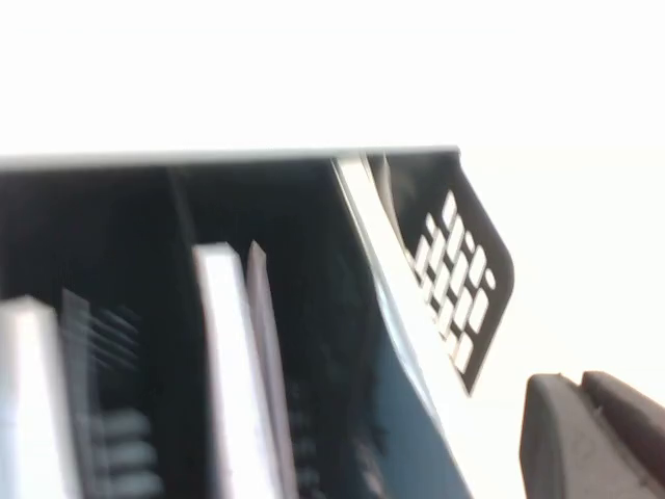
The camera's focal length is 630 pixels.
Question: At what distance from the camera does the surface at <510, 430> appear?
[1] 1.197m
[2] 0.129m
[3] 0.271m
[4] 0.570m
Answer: 4

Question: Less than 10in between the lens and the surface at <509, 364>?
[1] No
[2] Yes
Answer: 1

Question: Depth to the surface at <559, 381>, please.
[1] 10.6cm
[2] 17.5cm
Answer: 1

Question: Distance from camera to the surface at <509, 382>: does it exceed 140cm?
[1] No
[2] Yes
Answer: 1

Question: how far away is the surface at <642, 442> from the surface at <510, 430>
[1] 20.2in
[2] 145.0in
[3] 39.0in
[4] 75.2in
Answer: 1

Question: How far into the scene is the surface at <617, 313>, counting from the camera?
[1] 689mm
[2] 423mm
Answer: 1

